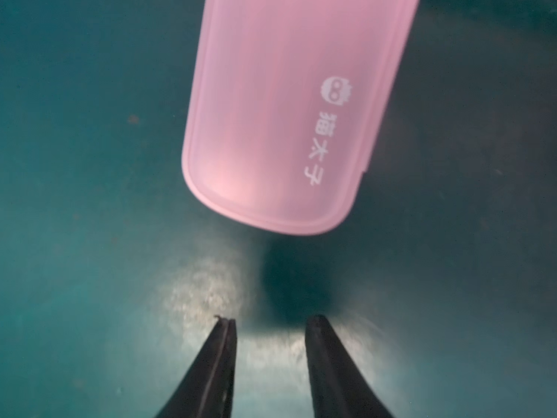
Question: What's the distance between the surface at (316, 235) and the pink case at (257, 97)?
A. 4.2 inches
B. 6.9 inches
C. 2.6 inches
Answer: C.

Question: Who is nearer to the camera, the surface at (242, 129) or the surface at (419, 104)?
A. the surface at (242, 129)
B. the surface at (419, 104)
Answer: A.

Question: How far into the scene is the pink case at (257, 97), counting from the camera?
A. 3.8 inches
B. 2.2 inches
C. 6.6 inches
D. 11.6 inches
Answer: A.

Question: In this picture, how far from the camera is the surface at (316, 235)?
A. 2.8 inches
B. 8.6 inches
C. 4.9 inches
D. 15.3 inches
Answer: C.

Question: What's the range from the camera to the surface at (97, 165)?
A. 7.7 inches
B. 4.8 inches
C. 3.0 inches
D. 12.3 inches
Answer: B.

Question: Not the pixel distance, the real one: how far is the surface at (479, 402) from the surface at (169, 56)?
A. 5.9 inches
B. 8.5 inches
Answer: B.

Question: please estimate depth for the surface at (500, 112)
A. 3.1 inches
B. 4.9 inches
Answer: B.

